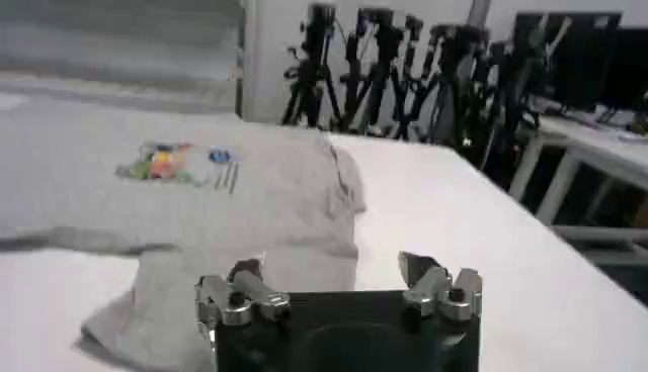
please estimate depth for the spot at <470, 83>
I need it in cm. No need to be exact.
128 centimeters
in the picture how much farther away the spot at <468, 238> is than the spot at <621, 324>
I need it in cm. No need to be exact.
10 centimeters
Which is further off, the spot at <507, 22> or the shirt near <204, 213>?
The spot at <507, 22>
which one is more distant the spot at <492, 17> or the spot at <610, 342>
The spot at <492, 17>
